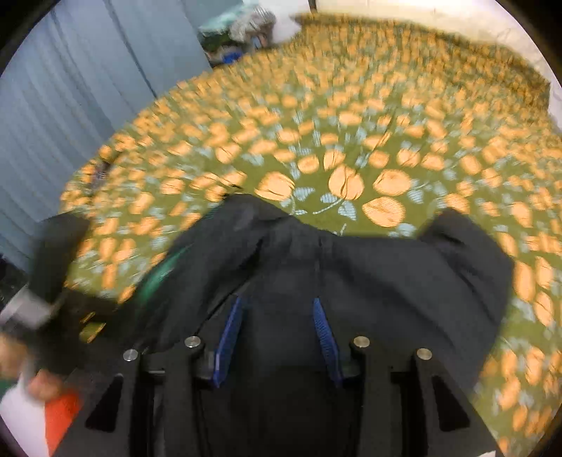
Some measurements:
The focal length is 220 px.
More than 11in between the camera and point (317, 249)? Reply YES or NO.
NO.
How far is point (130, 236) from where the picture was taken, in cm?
Maybe 29cm.
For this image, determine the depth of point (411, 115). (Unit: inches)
It's roughly 12in from the lens.
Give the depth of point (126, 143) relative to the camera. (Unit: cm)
I'd say 56cm.
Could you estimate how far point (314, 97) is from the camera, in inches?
16in, roughly.
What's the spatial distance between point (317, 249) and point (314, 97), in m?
Approximately 0.40m.
